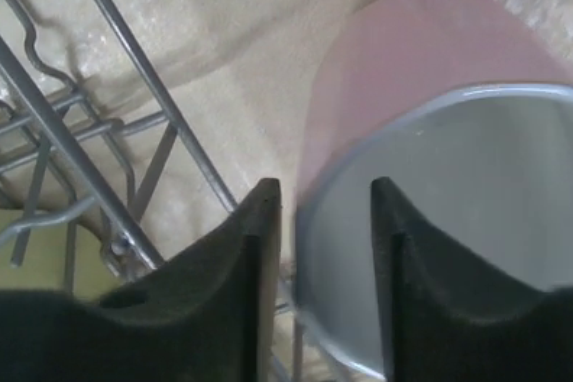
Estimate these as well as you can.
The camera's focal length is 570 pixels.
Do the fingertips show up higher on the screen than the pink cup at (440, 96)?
No.
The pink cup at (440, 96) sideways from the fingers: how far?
2.3 cm right to line up with the pink cup at (440, 96).
